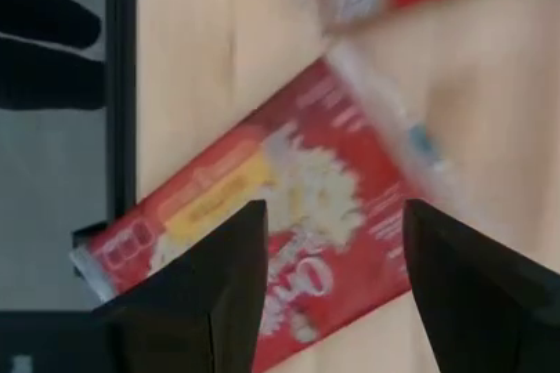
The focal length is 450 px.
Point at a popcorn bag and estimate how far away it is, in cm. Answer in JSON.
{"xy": [327, 155], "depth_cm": 19.5}
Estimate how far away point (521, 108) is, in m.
0.18
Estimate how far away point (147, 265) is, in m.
0.23
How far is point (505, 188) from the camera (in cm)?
18.8
